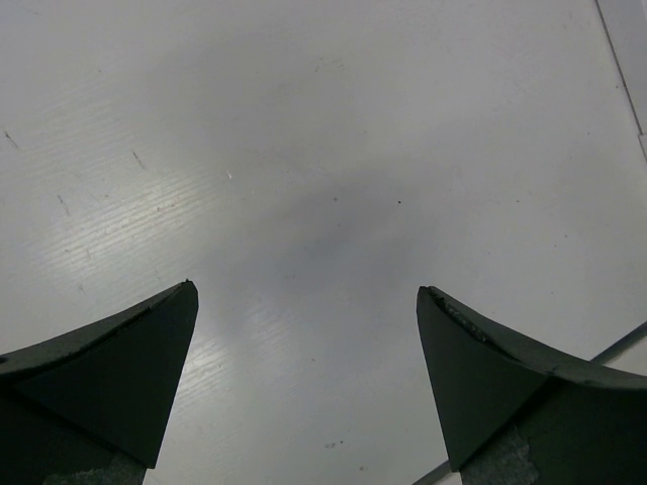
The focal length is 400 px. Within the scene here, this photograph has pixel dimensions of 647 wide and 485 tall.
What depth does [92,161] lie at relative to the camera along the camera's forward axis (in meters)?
0.298

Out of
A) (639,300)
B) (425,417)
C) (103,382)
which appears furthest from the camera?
(639,300)

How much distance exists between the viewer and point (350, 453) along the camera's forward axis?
36.4cm

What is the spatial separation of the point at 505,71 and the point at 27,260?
0.439 m

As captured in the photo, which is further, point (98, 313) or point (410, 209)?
point (410, 209)

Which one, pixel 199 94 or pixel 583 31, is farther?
pixel 583 31

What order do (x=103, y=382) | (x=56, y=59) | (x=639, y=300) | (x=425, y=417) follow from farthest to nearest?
(x=639, y=300)
(x=425, y=417)
(x=56, y=59)
(x=103, y=382)

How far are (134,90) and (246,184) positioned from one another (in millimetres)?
109

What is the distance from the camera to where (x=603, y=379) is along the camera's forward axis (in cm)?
6.7

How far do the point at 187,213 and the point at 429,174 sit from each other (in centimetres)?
21.4

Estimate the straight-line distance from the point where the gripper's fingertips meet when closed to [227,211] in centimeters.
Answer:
19.3

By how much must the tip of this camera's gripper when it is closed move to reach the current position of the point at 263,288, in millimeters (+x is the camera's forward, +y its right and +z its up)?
(185, -44, -19)

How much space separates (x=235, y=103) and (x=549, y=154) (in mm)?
304

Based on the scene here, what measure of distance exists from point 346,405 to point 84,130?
31.4 centimetres

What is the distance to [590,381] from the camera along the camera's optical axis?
0.214 feet

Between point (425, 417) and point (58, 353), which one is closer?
point (58, 353)

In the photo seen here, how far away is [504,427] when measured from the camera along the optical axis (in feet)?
0.267

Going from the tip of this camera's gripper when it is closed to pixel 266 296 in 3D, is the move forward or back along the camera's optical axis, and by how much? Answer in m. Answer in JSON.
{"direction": "forward", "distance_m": 0.186}

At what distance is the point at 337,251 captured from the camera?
1.136 feet

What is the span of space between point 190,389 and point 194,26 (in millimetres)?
292

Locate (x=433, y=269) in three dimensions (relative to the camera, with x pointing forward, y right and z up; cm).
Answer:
(36.8, 10.3, -2.3)

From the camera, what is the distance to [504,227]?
382mm

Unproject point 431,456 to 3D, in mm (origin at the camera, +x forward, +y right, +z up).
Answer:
(383, 107, -207)

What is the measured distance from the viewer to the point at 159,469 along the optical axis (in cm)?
32.6

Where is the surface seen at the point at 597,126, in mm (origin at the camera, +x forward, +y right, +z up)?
(399, 281, 121)

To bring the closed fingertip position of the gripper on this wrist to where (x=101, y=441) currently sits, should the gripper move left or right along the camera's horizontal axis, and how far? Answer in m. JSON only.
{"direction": "left", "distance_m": 0.042}

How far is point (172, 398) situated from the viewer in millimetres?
129
